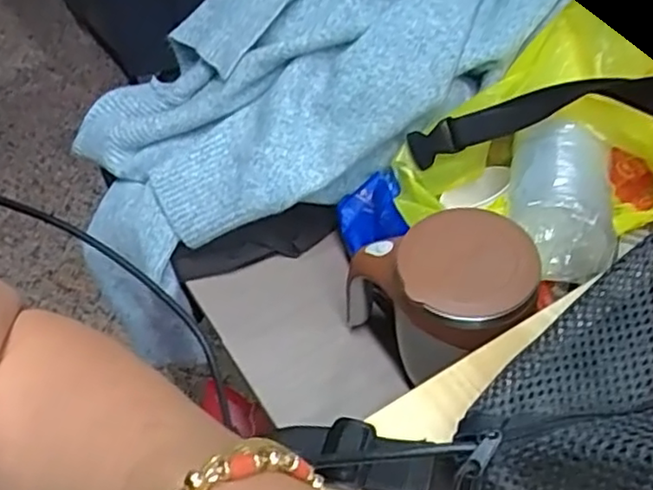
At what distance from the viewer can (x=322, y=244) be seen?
61.9cm

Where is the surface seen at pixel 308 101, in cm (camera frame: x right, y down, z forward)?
(-1.5, -11.7, 56.2)

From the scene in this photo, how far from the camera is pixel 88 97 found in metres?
1.615

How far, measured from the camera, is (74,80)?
66.06 inches

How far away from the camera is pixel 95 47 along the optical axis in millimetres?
1759

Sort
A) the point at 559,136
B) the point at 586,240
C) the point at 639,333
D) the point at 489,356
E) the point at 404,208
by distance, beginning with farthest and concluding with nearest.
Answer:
the point at 404,208, the point at 559,136, the point at 586,240, the point at 489,356, the point at 639,333

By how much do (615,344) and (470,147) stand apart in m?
0.282

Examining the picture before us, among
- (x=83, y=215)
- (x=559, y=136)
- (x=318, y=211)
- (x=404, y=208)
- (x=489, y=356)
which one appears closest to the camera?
(x=489, y=356)

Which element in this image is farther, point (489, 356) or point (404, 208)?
point (404, 208)

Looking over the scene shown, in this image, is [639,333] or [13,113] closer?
[639,333]

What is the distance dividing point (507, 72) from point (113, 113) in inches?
14.95

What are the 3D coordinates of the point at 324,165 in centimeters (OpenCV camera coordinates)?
(-0.2, -6.3, 54.6)

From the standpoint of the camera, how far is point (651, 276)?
0.938ft

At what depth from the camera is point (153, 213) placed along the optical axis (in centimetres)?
59.6

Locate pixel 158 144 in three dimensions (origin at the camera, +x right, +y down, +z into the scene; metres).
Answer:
(-0.153, -0.092, 0.629)

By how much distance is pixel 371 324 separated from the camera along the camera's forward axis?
55.8 cm

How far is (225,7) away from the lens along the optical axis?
2.083 feet

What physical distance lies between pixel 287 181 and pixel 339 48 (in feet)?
0.382

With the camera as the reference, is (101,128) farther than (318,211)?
Yes

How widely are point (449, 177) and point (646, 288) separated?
0.294 metres

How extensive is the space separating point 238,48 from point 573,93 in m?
0.276

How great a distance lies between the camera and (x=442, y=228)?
1.446ft

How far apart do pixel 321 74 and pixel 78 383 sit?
1.270 feet
